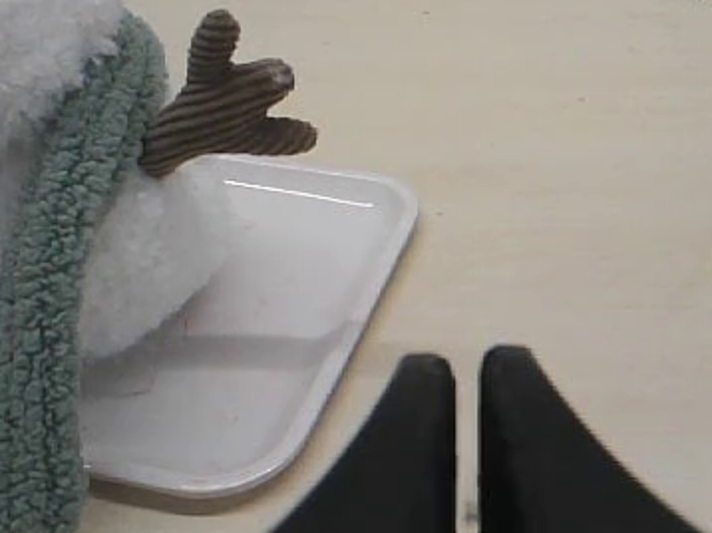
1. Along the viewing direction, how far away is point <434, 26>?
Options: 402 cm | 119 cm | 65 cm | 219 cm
65 cm
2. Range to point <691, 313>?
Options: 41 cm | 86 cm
41 cm
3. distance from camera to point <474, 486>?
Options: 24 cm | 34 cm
34 cm
